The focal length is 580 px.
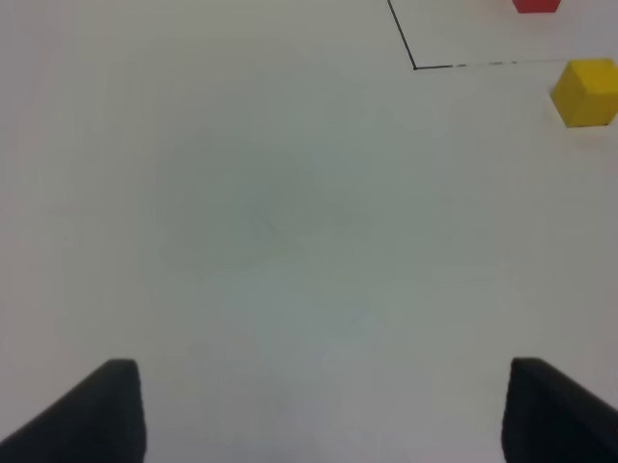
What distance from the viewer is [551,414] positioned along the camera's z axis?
101 millimetres

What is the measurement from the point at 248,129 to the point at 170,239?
118 mm

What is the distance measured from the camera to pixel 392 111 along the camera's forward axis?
0.489 meters

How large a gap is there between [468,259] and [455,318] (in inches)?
1.93

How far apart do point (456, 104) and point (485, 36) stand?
4.07 inches

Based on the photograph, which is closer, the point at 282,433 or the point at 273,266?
the point at 282,433

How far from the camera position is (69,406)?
102 millimetres

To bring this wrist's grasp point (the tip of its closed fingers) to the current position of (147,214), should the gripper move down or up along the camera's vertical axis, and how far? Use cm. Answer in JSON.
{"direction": "up", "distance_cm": 4.5}

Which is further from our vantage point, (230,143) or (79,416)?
(230,143)

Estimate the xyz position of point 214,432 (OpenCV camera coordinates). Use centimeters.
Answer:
(-5.5, 11.0, 32.8)

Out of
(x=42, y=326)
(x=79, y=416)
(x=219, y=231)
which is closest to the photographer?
(x=79, y=416)

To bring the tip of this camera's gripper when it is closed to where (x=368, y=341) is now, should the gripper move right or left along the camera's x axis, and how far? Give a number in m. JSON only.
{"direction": "right", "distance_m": 0.030}

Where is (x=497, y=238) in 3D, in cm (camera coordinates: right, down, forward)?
(13.1, 0.2, 42.1)

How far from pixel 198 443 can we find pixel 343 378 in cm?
9.0

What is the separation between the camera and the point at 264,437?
0.328 m

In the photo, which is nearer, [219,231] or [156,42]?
[219,231]

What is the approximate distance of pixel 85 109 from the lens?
0.463m

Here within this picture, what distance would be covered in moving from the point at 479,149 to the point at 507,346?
0.171 meters

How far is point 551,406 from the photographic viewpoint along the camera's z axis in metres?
0.103

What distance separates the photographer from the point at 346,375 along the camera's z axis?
1.157 ft

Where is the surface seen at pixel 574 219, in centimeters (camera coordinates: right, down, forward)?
(19.2, -1.2, 43.6)

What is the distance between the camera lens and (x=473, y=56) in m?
0.537

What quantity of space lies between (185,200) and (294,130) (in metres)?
0.108

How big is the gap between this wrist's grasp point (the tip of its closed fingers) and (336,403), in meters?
0.229

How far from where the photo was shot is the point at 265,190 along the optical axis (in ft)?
1.413

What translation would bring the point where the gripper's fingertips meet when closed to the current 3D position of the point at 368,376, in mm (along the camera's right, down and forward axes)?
(29, 55, 229)

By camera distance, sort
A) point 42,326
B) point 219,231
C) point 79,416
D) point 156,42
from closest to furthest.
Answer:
point 79,416
point 42,326
point 219,231
point 156,42
